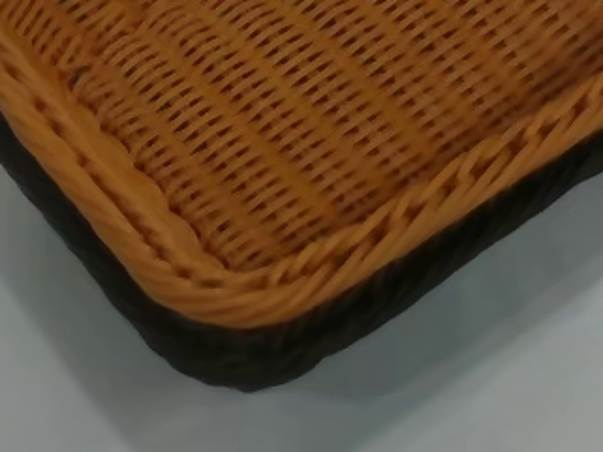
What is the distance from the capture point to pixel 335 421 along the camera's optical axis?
376 mm

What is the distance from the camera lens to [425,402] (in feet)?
1.251

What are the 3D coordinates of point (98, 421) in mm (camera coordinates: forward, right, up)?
(370, -66, -63)

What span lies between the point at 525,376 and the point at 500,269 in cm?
4.0

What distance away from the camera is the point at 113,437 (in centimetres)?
36.8

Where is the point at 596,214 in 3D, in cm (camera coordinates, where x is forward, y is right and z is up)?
(42.0, 10.7, 0.4)

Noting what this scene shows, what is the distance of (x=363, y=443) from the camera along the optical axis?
37.3 centimetres

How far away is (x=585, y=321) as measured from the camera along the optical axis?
0.400m

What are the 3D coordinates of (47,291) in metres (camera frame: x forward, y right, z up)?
(0.392, -0.087, -0.023)

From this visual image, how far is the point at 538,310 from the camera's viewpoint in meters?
0.400

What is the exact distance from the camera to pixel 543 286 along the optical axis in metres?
0.405

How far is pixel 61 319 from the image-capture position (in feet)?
1.269

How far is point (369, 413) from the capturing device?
37.8cm
